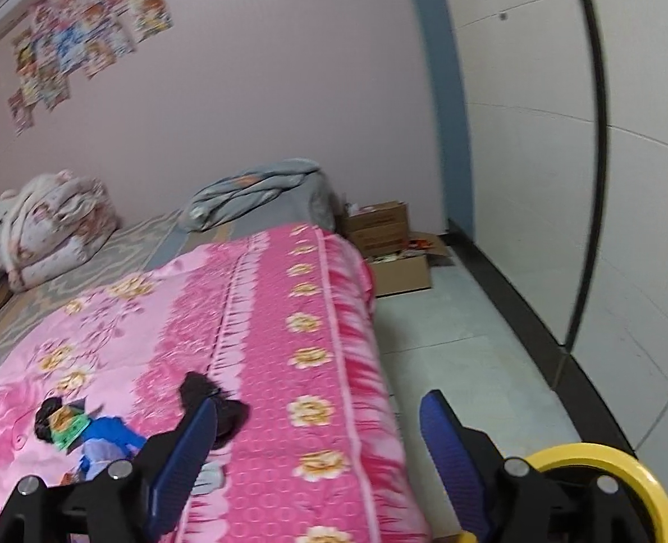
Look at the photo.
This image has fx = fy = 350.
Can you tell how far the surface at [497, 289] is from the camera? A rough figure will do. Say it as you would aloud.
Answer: One hundred thirty-two centimetres
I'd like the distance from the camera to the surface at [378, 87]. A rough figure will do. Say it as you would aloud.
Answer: One hundred fifty-two centimetres
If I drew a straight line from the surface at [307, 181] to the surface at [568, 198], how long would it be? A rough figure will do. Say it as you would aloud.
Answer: One hundred four centimetres
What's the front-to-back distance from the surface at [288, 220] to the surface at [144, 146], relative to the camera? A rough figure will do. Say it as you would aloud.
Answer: Forty-nine centimetres
